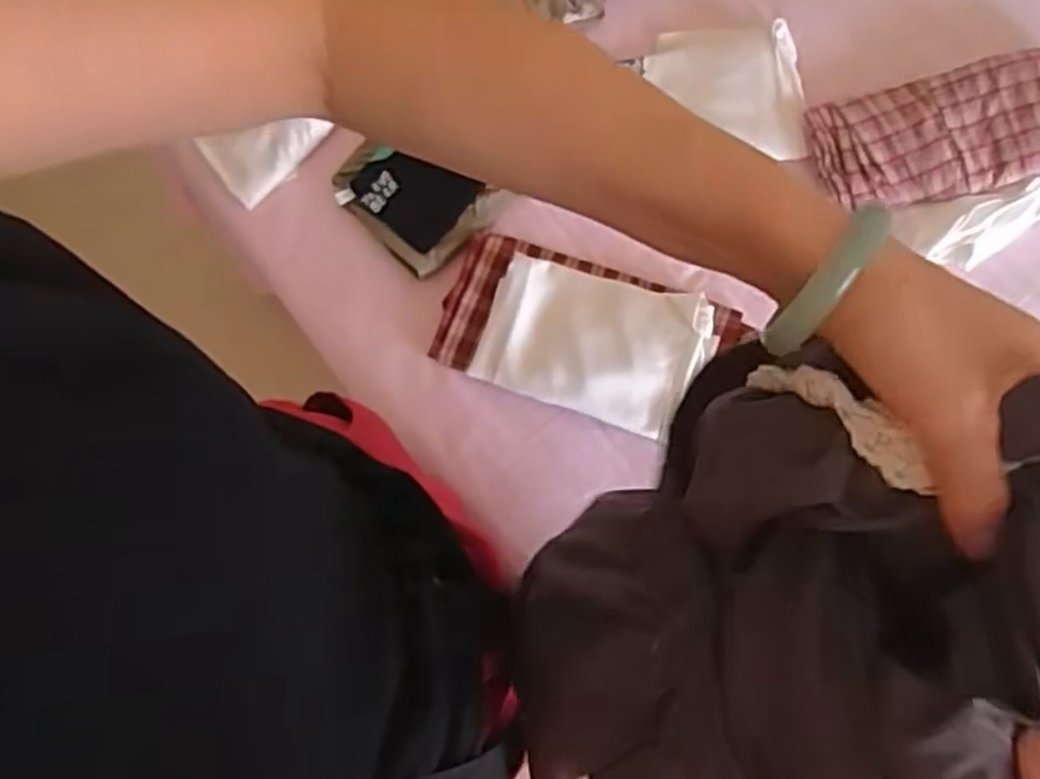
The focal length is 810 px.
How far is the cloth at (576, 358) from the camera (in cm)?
91.5
